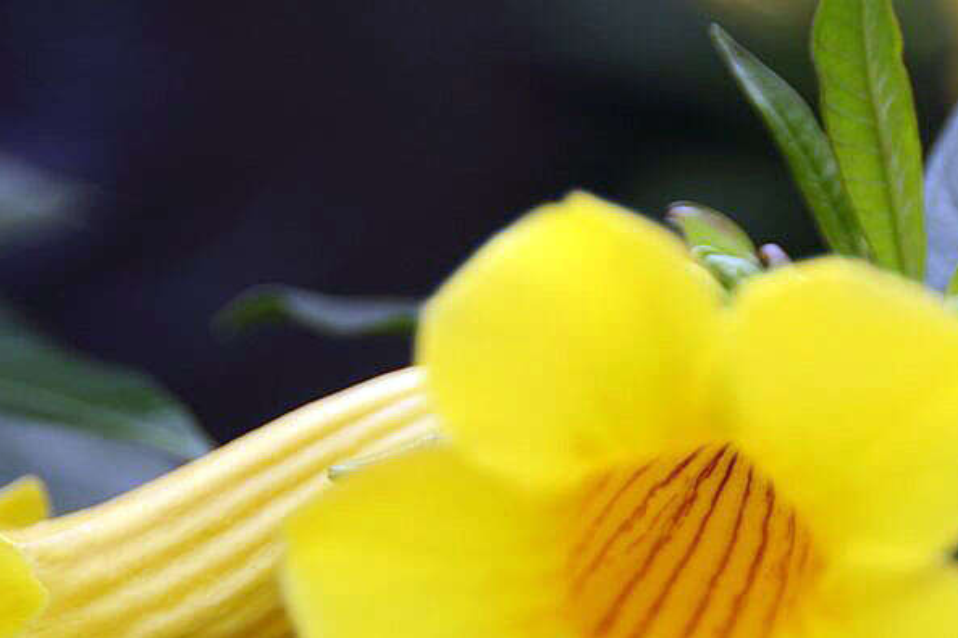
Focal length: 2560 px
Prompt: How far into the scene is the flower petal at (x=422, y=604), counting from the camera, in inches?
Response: 8.5 in

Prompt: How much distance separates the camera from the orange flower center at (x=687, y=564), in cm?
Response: 24.6 cm

